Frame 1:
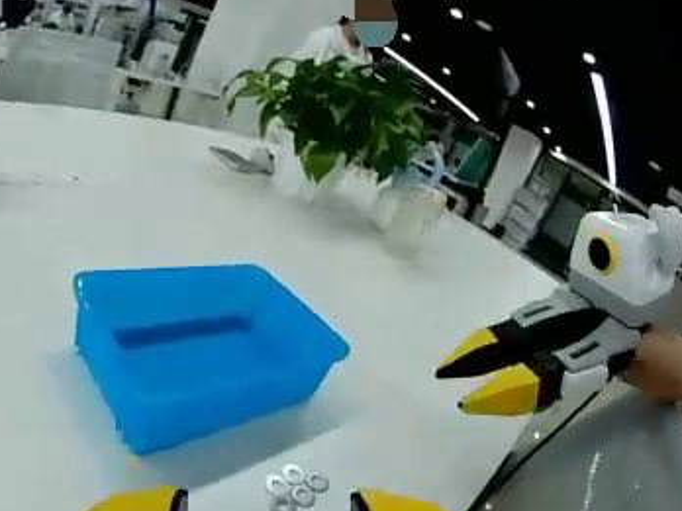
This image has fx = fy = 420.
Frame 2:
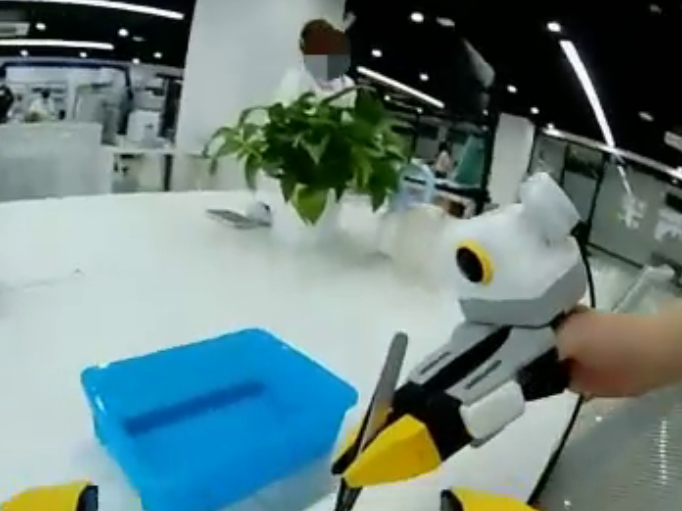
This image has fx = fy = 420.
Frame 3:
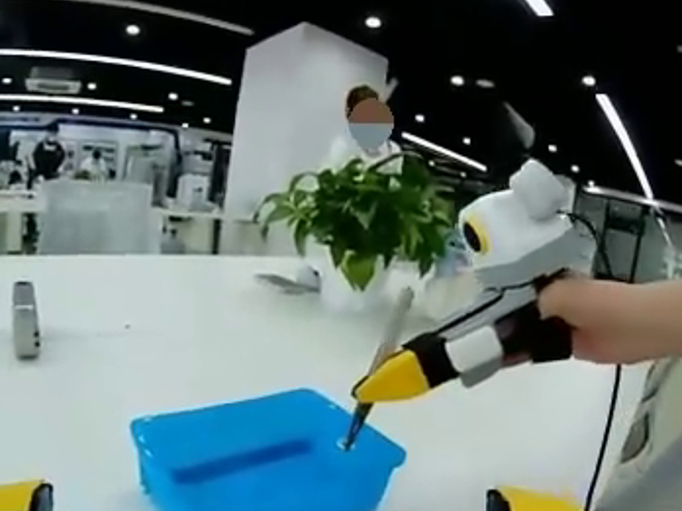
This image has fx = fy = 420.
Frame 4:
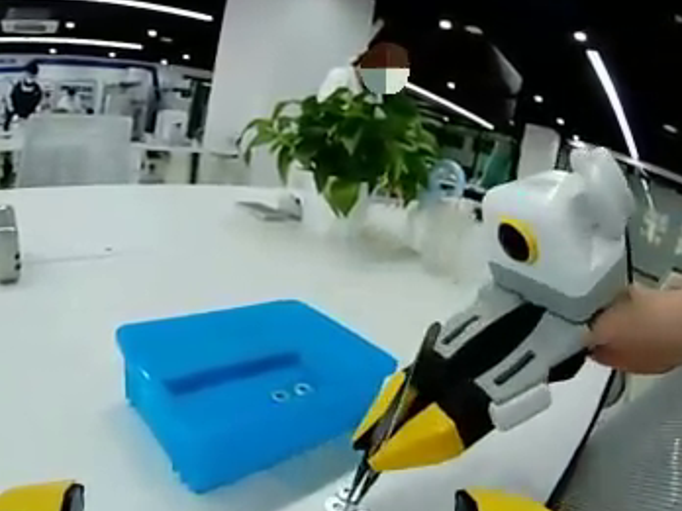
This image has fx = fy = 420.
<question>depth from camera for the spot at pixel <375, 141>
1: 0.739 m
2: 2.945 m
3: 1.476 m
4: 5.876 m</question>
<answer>1</answer>
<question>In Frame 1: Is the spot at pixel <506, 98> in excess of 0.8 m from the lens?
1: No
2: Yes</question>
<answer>2</answer>
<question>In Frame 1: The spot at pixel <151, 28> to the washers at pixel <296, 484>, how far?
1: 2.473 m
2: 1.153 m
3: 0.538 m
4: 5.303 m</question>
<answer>4</answer>
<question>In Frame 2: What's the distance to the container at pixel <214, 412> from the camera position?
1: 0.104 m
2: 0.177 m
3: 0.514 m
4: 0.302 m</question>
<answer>4</answer>
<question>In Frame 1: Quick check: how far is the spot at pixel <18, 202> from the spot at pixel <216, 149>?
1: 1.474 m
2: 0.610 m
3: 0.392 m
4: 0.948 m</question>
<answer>2</answer>
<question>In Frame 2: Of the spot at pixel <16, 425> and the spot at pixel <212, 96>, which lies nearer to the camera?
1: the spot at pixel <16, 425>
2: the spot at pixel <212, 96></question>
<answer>1</answer>
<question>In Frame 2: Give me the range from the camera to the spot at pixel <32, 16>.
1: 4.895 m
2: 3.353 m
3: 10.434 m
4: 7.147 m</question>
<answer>2</answer>
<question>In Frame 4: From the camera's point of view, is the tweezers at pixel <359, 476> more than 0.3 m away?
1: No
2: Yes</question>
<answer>1</answer>
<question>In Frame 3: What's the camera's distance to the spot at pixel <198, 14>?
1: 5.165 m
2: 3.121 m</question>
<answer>2</answer>
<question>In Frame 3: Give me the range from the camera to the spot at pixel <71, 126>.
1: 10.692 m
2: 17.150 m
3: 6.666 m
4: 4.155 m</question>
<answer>4</answer>
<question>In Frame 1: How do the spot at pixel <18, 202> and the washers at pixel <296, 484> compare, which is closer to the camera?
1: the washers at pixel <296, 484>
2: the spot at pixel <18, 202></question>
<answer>1</answer>
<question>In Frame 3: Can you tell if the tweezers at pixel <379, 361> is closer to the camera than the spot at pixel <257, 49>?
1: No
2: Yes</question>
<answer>2</answer>
